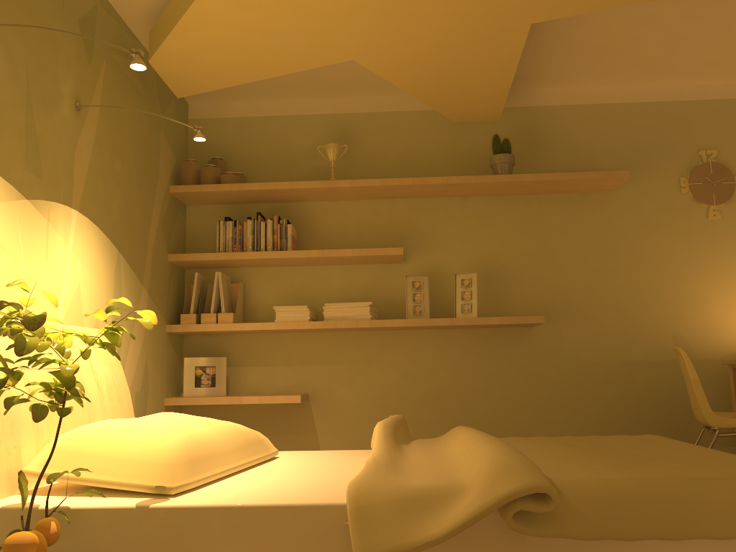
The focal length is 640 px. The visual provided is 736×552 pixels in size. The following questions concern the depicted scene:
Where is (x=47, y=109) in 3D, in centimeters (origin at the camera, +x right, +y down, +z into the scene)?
(-119, -62, 237)

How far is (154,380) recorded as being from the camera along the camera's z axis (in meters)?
3.36

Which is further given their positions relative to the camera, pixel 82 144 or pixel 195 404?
pixel 195 404

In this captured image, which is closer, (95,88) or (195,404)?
(95,88)

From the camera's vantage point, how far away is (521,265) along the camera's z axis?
3.81m

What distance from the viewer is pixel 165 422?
2015mm

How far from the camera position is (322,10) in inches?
102

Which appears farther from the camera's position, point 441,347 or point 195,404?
point 441,347

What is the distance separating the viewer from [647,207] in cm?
383

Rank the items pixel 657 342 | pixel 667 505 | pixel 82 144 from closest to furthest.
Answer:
pixel 667 505 → pixel 82 144 → pixel 657 342

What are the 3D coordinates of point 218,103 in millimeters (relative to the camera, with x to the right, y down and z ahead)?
(-946, -1096, 4042)

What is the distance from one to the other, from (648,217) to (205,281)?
270 cm

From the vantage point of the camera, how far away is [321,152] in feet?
13.0

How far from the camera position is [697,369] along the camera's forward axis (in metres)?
3.68

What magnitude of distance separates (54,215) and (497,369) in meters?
2.47

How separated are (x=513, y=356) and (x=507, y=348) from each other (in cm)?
6

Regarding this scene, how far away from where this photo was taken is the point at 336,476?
1941mm

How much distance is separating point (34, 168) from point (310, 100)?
206 centimetres

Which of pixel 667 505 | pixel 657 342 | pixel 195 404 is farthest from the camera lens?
pixel 657 342

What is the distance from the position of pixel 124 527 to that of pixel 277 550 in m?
0.38

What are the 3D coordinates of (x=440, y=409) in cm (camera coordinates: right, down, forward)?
(42, 78, 371)

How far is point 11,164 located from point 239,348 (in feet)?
6.24

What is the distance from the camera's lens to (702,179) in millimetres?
3816
